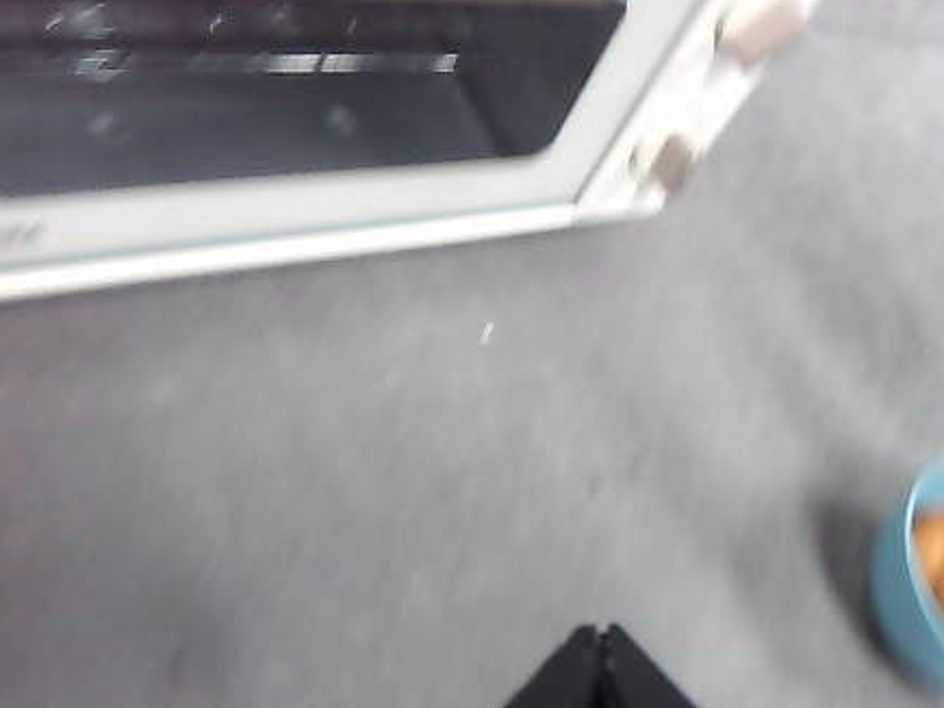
(1) Would the blue bowl at column 921, row 637 mostly fit inside a crop of the image's right half?
Solution: Yes.
(2) Suppose a robot drags the blue bowl at column 921, row 637 a little to the right. Relative to the image, is that toward the centre or away from the centre?
Solution: Away from the centre.
